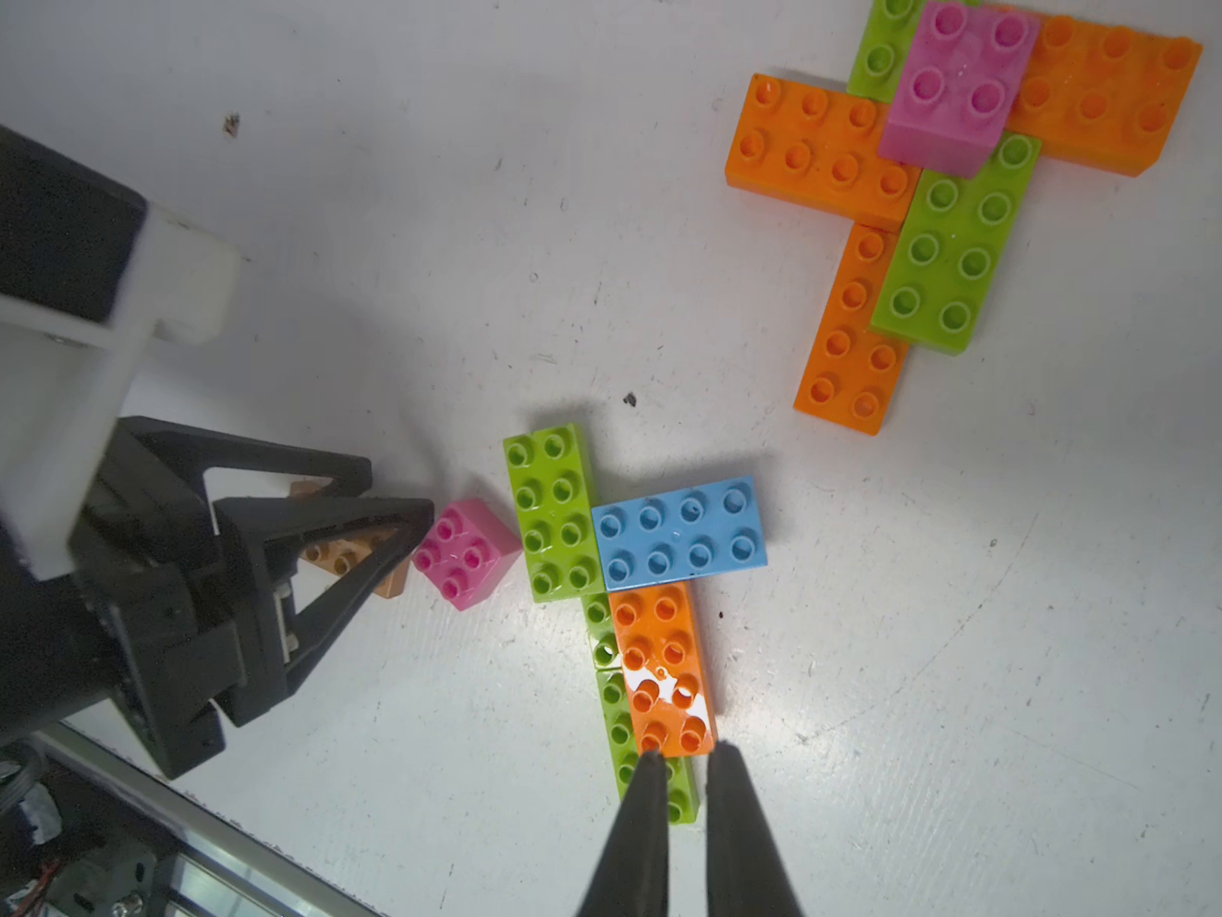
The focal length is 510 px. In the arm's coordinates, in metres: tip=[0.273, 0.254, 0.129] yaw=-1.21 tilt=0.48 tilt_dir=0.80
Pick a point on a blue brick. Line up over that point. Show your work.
Blue brick: pixel (678, 533)
Spot straight below the gripper: (706, 595)
Offset right in the image ~ -0.009 m
Offset up in the image ~ 0.026 m
Image right, in the arm's axes = (cos(yaw), sin(yaw)) = (cos(-1.21), sin(-1.21)) = (0.353, -0.936)
Image up, in the arm's axes = (-sin(yaw), cos(yaw)) = (0.936, 0.353)
Move = offset right * image right + offset up * image up = -0.009 * (0.353, -0.936) + 0.026 * (0.936, 0.353) = (0.021, 0.018) m
New position = tip + move = (0.273, 0.254) + (0.021, 0.018) = (0.294, 0.272) m
Distance to move = sqrt(0.021**2 + 0.018**2) = 0.028 m
Lined up already (within 0.02 m)? 0.028 >= 0.02, so no
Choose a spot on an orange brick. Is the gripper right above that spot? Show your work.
Orange brick: pixel (664, 665)
Spot straight below the gripper: (706, 595)
Offset right in the image ~ -0.015 m
Offset up in the image ~ -0.022 m
Image right, in the arm's axes = (cos(yaw), sin(yaw)) = (cos(-1.21), sin(-1.21)) = (0.353, -0.936)
Image up, in the arm's axes = (-sin(yaw), cos(yaw)) = (0.936, 0.353)
Move = offset right * image right + offset up * image up = -0.015 * (0.353, -0.936) + (-0.022) * (0.936, 0.353) = (-0.026, 0.006) m
New position = tip + move = (0.273, 0.254) + (-0.026, 0.006) = (0.247, 0.260) m
Distance to move = sqrt((-0.026)**2 + 0.006**2) = 0.027 m
Lined up (within 0.02 m)? 0.027 >= 0.02, so no
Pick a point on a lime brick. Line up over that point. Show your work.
Lime brick: pixel (551, 517)
Spot straight below the gripper: (706, 595)
Offset right in the image ~ -0.060 m
Offset up in the image ~ 0.029 m
Image right, in the arm's axes = (cos(yaw), sin(yaw)) = (cos(-1.21), sin(-1.21)) = (0.353, -0.936)
Image up, in the arm's axes = (-sin(yaw), cos(yaw)) = (0.936, 0.353)
Move = offset right * image right + offset up * image up = -0.060 * (0.353, -0.936) + 0.029 * (0.936, 0.353) = (0.006, 0.066) m
New position = tip + move = (0.273, 0.254) + (0.006, 0.066) = (0.279, 0.320) m
Distance to move = sqrt(0.006**2 + 0.066**2) = 0.066 m
Lined up already (within 0.02 m)? 0.066 >= 0.02, so no
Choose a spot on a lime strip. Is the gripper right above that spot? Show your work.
Lime strip: pixel (614, 711)
Spot straight below the gripper: (706, 595)
Offset right in the image ~ -0.036 m
Offset up in the image ~ -0.045 m
Image right, in the arm's axes = (cos(yaw), sin(yaw)) = (cos(-1.21), sin(-1.21)) = (0.353, -0.936)
Image up, in the arm's axes = (-sin(yaw), cos(yaw)) = (0.936, 0.353)
Move = offset right * image right + offset up * image up = -0.036 * (0.353, -0.936) + (-0.045) * (0.936, 0.353) = (-0.055, 0.018) m
New position = tip + move = (0.273, 0.254) + (-0.055, 0.018) = (0.218, 0.272) m
Distance to move = sqrt((-0.055)**2 + 0.018**2) = 0.058 m
Lined up (within 0.02 m)? 0.058 >= 0.02, so no
